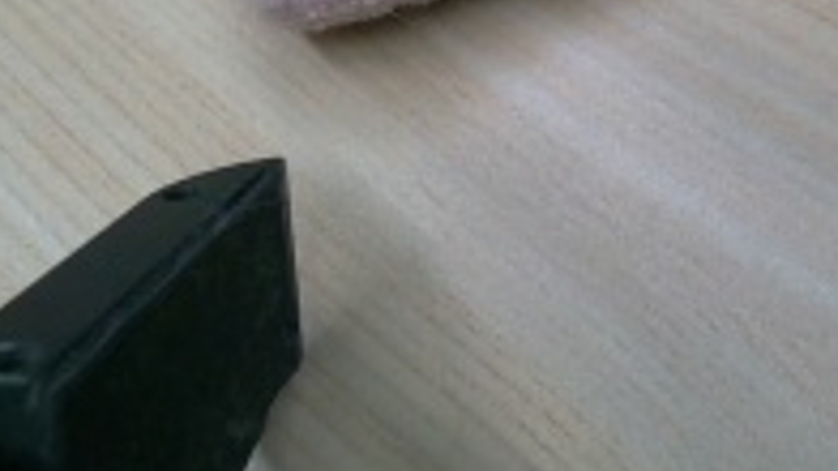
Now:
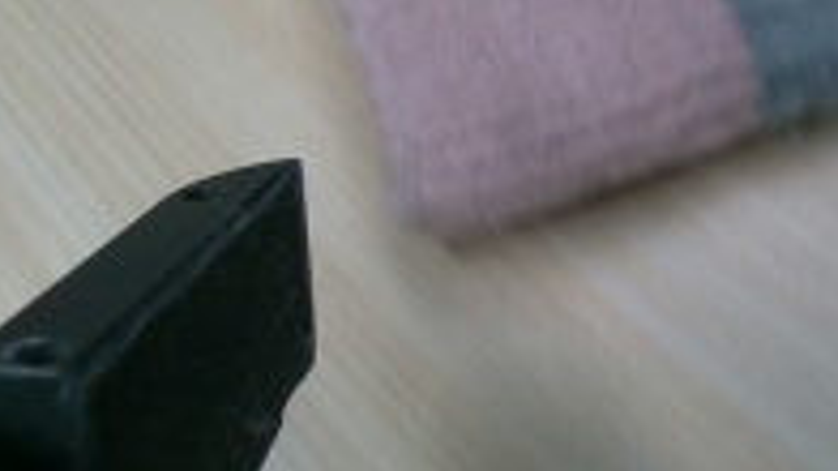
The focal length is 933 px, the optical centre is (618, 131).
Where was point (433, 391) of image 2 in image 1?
[311, 205]
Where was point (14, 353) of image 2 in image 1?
on the gripper
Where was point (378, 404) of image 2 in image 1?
hidden
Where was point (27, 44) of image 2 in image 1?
out of view
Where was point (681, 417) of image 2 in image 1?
[597, 214]
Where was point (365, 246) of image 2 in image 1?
[229, 58]
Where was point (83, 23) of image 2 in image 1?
out of view
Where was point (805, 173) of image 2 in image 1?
out of view
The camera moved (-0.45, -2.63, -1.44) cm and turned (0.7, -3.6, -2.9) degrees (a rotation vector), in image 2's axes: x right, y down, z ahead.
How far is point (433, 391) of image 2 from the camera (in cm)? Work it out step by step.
Same point in image 1: (311, 205)
Lens distortion: small
Corrected for the turn = (311, 205) rotated by (-0.7, 3.6, 2.9) degrees = (371, 201)
Shift in y = 201 − 391 = -190 px
Pixels from centre = 201 − 131 = 70 px
Depth = (focal length × move down − pixels from centre × move ahead) ÷ shift = (933 × (-2.63) − 70 × (-1.44)) ÷ (-190) = (-2453.79 − (-100.8)) ÷ (-190) = -2352.99 ÷ (-190) = 12.4 cm
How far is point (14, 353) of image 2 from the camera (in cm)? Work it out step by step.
Same point in image 1: it moves with the camera, so can't triangulate
Depth by eye ≈ 5.8 cm
